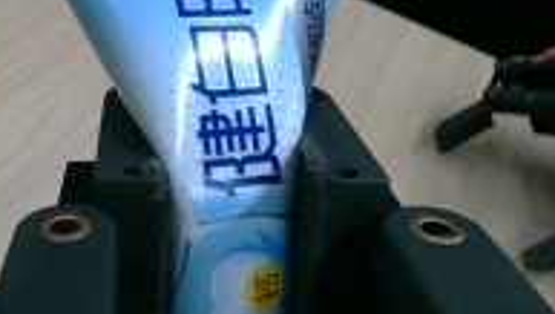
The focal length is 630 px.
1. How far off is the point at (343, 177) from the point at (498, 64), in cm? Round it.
approximately 40 cm
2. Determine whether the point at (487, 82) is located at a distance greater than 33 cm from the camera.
yes
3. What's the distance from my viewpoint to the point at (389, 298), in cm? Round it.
approximately 8 cm
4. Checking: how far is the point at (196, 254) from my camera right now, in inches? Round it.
approximately 3 in
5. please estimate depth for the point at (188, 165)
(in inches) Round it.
approximately 3 in
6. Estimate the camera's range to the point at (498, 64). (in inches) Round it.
approximately 18 in
